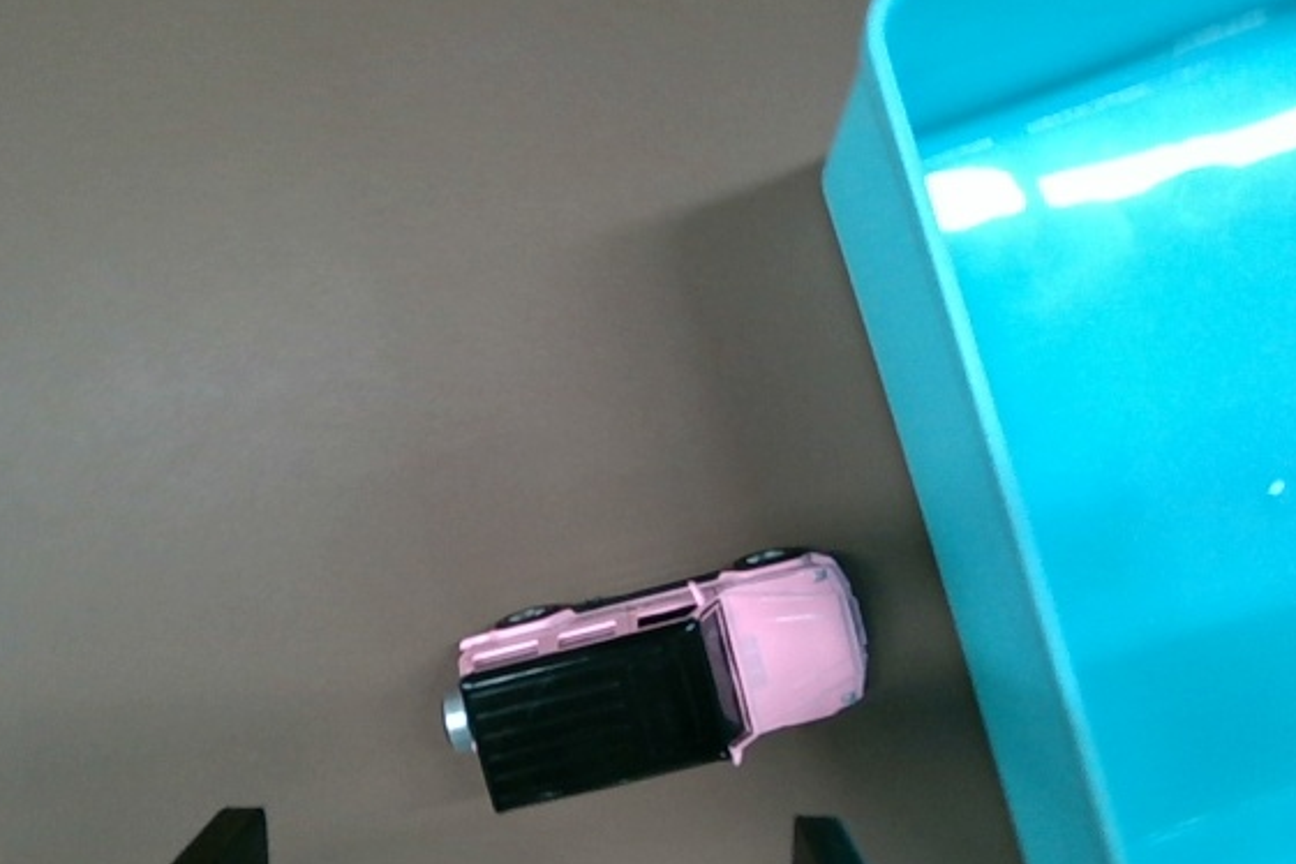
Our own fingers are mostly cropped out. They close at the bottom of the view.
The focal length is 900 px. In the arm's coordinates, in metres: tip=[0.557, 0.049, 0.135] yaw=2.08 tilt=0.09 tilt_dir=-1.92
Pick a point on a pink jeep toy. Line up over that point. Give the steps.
Pink jeep toy: at (620, 689)
Spot straight below the gripper: (576, 693)
Gap right in the picture ≈ 0.013 m
Gap up in the picture ≈ 0.001 m
Picture right, in the arm's axes = (cos(yaw), sin(yaw)) = (cos(2.08), sin(2.08)) = (-0.487, 0.873)
Picture up, in the arm's axes = (-sin(yaw), cos(yaw)) = (-0.873, -0.487)
Move = gap right · picture right + gap up · picture up = 0.013 · (-0.487, 0.873) + 0.001 · (-0.873, -0.487) = (-0.007, 0.011) m
Target = tip + move = (0.557, 0.049) + (-0.007, 0.011) = (0.550, 0.060) m
Length of the move = √((-0.007)² + 0.011²) = 0.013 m
Lined up before moving (within 0.02 m)? 0.013 < 0.02, so yes
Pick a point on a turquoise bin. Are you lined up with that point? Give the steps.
Turquoise bin: at (1077, 181)
Spot straight below the gripper: (576, 693)
Gap right in the picture ≈ 0.160 m
Gap up in the picture ≈ 0.156 m
Picture right, in the arm's axes = (cos(yaw), sin(yaw)) = (cos(2.08), sin(2.08)) = (-0.487, 0.873)
Picture up, in the arm's axes = (-sin(yaw), cos(yaw)) = (-0.873, -0.487)
Move = gap right · picture right + gap up · picture up = 0.160 · (-0.487, 0.873) + 0.156 · (-0.873, -0.487) = (-0.214, 0.064) m
Target = tip + move = (0.557, 0.049) + (-0.214, 0.064) = (0.343, 0.113) m
Length of the move = √((-0.214)² + 0.064²) = 0.223 m
Lined up (within 0.02 m)? 0.223 ≥ 0.02, so no
